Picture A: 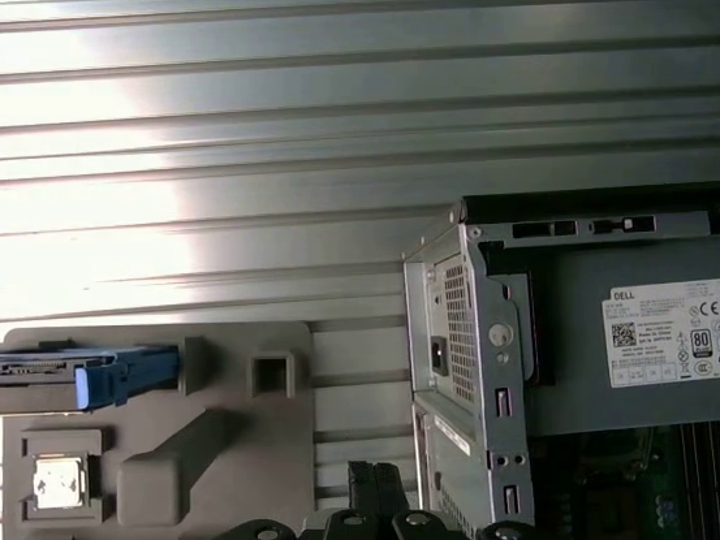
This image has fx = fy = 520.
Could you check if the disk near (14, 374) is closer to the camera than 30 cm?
yep
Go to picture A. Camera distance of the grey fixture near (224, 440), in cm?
35.5 cm
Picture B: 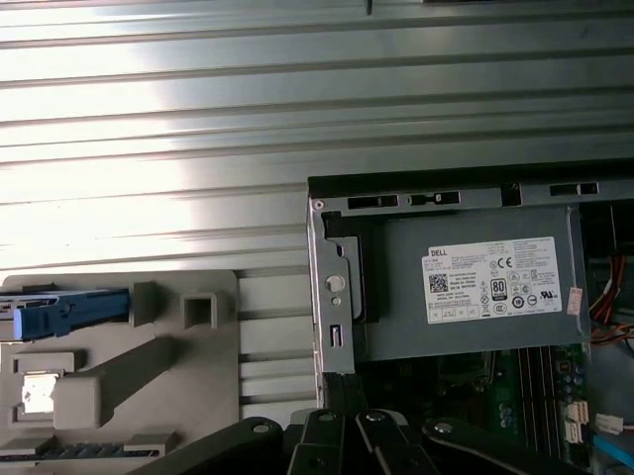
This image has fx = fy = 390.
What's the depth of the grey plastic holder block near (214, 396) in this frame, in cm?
36.2 cm
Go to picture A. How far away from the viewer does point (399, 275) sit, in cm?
37.9 cm
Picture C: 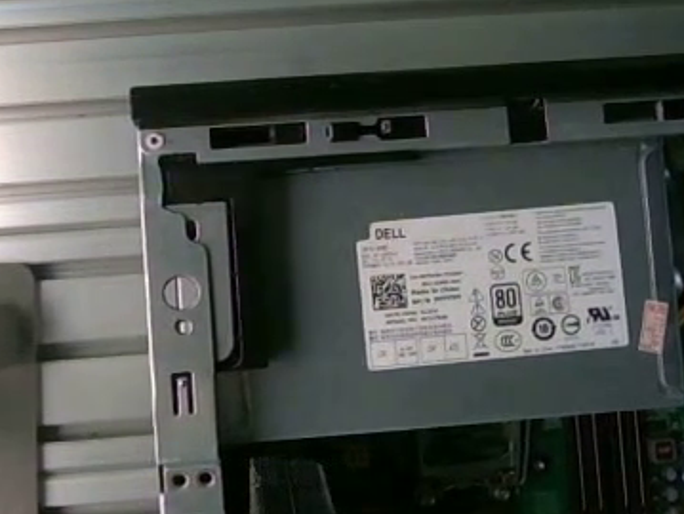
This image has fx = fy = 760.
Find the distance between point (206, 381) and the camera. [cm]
19.9 cm
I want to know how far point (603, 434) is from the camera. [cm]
37.7 cm
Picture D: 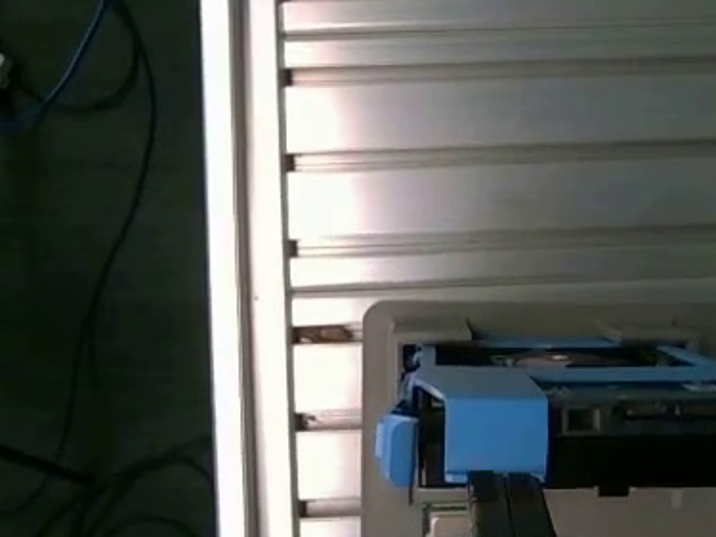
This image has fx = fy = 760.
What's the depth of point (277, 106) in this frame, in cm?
35.2 cm
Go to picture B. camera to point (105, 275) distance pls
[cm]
36.8 cm
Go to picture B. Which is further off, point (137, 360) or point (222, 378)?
point (222, 378)
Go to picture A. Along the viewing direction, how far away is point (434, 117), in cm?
39.2 cm
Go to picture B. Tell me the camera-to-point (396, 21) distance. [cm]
38.9 cm
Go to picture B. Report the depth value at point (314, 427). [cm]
10.2 cm
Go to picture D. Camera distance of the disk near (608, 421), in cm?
19.1 cm
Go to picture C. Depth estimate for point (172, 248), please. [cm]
19.8 cm
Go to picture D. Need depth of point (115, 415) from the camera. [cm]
123.9 cm
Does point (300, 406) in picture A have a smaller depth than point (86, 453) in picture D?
yep
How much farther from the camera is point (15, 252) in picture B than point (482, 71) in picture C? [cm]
15.5 cm
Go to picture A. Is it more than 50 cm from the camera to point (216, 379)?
nope
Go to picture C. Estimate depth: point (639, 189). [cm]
23.3 cm
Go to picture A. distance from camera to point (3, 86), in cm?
37.5 cm
